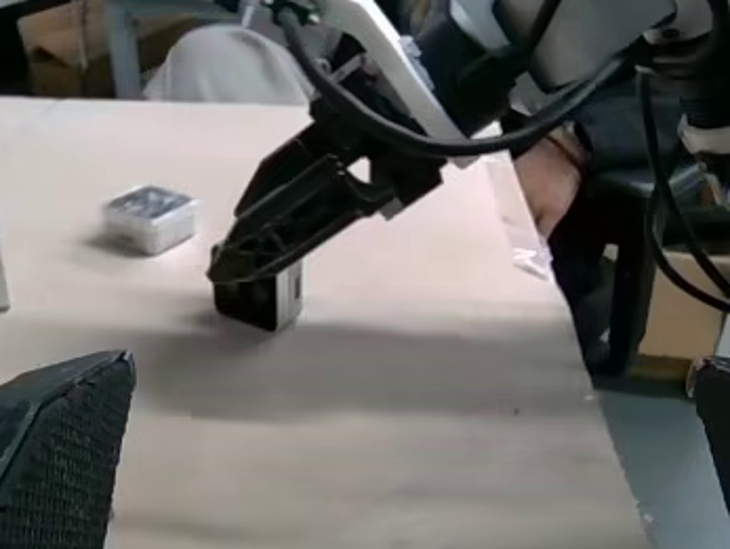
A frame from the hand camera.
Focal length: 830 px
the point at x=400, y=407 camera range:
0.340 metres
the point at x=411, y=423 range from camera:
0.330 metres
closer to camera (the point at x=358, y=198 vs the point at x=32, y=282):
the point at x=358, y=198
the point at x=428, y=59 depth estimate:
0.322 metres
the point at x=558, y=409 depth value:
0.342 metres
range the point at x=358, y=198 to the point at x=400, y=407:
0.087 metres
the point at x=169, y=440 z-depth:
0.315 metres
